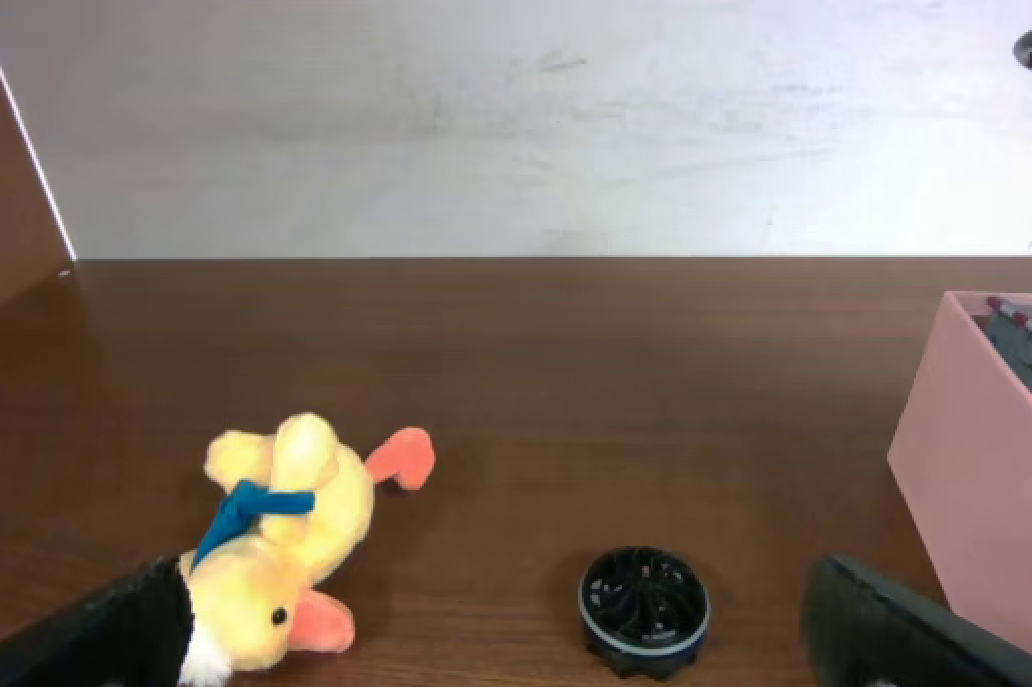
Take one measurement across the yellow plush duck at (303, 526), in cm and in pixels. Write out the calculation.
Physical size ≈ 9.9 cm
Edge pixels: (269, 666), (328, 424)
Apparent size = √((328 − 269)² + (666 − 424)²) = 249 px
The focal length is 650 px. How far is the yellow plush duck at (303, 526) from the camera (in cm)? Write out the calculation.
Distance from the camera = focal length × physical size ÷ apparent size = 650 × 9.9 ÷ 249 = 25.8 cm
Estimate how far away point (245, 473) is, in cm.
29.2
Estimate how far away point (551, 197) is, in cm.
59.7
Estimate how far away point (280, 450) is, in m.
0.282
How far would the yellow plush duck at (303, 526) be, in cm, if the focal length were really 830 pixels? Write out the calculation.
Distance from the camera = focal length × physical size ÷ apparent size = 830 × 9.9 ÷ 249 = 33.0 cm
